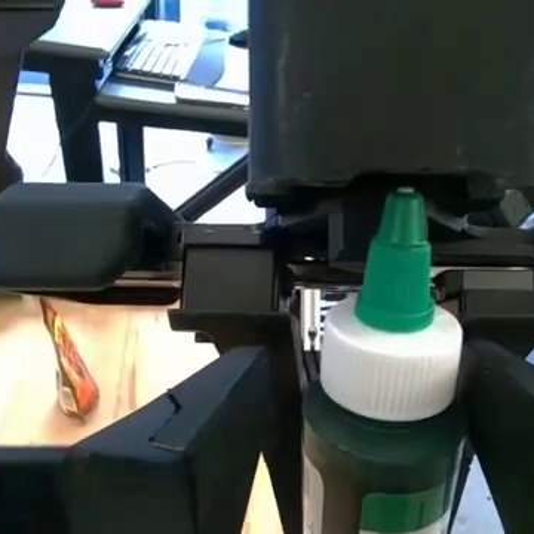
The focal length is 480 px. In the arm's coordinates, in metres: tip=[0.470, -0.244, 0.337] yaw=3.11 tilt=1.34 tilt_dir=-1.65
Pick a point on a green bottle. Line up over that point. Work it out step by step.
Green bottle: at (381, 414)
Where the gripper would land: (363, 355)
Error right in the image: about 0.001 m
Error up in the image: about -0.020 m
Image right, in the arm's axes = (cos(yaw), sin(yaw)) = (cos(3.11), sin(3.11)) = (-1.000, 0.032)
Image up, in the arm's axes = (-sin(yaw), cos(yaw)) = (-0.032, -1.000)
Move = error right * image right + error up * image up = 0.001 * (-1.000, 0.032) + (-0.020) * (-0.032, -1.000) = (0.000, 0.020) m
Target = tip + move = (0.470, -0.244) + (0.000, 0.020) = (0.470, -0.224) m
Distance to move = sqrt(0.000^2 + 0.020^2) = 0.02000 m
Lined up to begin with (within 0.02 m)? 0.02000 >= 0.02, so no
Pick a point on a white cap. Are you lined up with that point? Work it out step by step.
White cap: at (389, 370)
Where the gripper would land: (363, 355)
Error right in the image: about 0.000 m
Error up in the image: about -0.018 m
Image right, in the arm's axes = (cos(yaw), sin(yaw)) = (cos(3.11), sin(3.11)) = (-1.000, 0.032)
Image up, in the arm's axes = (-sin(yaw), cos(yaw)) = (-0.032, -1.000)
Move = error right * image right + error up * image up = 0.000 * (-1.000, 0.032) + (-0.018) * (-0.032, -1.000) = (0.001, 0.018) m
Target = tip + move = (0.470, -0.244) + (0.001, 0.018) = (0.471, -0.226) m
Distance to move = sqrt(0.001^2 + 0.018^2) = 0.018 m
Lined up (within 0.02 m)? 0.018 < 0.02, so yes
